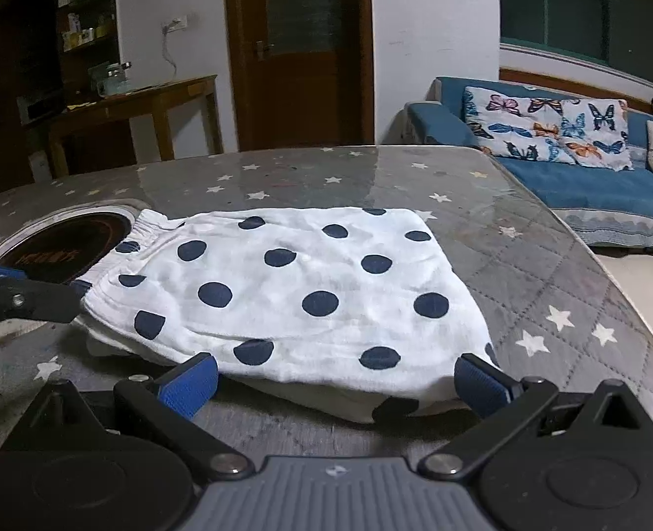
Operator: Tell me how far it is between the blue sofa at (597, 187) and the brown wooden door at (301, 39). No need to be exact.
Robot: About 2.0 m
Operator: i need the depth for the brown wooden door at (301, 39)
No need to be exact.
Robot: About 2.1 m
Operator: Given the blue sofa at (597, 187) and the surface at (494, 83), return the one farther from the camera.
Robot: The surface at (494, 83)
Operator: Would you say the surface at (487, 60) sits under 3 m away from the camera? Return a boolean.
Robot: True
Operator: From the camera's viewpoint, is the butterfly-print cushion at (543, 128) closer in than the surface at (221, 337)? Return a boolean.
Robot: False
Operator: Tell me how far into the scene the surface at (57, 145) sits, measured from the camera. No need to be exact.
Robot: About 1.5 m
